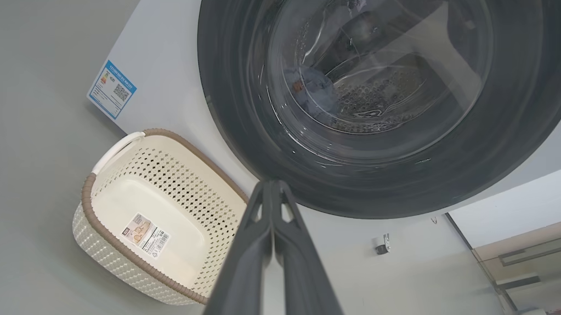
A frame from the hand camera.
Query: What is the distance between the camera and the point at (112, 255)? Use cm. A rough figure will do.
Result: 32 cm.
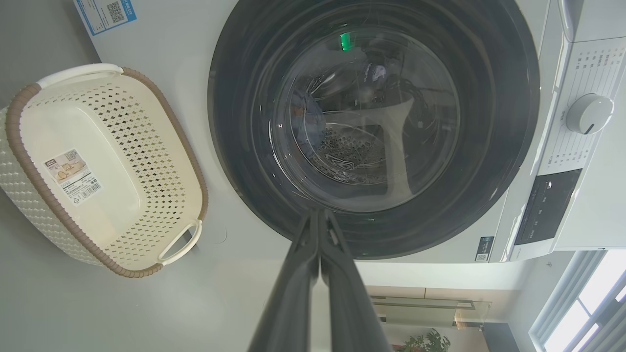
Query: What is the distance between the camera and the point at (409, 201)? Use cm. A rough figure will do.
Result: 39 cm.
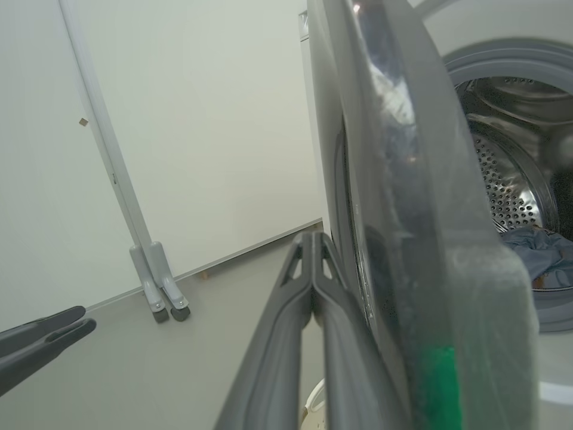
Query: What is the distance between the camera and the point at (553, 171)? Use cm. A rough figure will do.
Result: 49 cm.
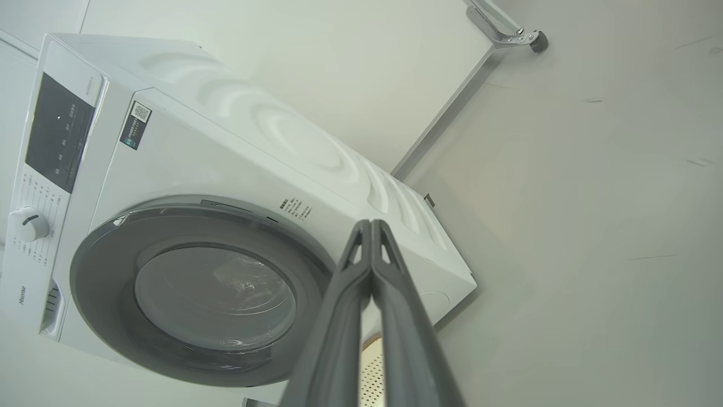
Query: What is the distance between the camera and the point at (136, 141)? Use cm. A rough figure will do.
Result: 35 cm.
